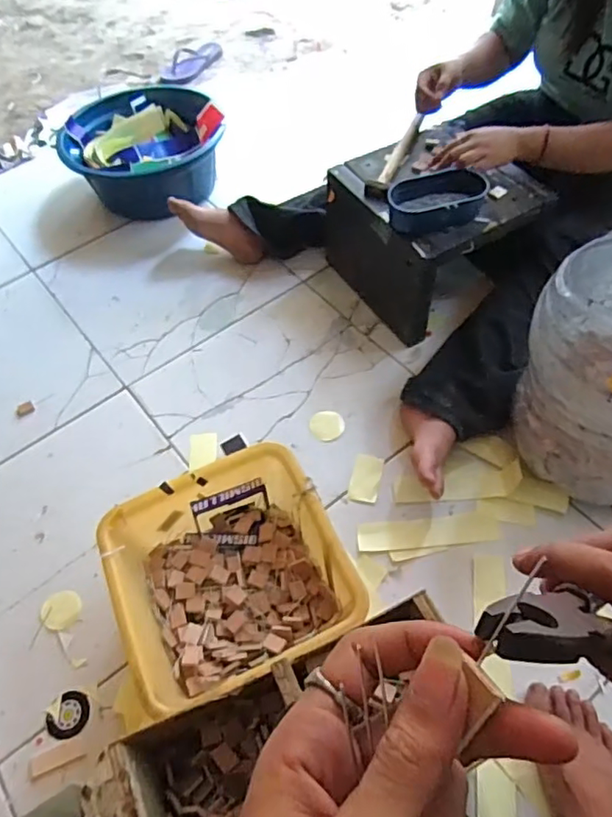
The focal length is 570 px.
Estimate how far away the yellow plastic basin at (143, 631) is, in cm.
75.3
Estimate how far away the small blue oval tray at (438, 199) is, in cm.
89.2
